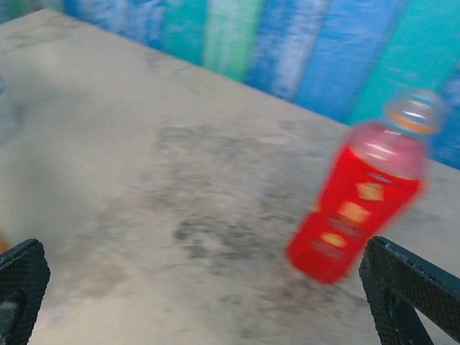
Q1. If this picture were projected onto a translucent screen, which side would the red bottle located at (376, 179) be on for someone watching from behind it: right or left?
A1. left

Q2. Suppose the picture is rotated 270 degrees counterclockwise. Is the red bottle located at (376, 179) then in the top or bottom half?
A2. bottom

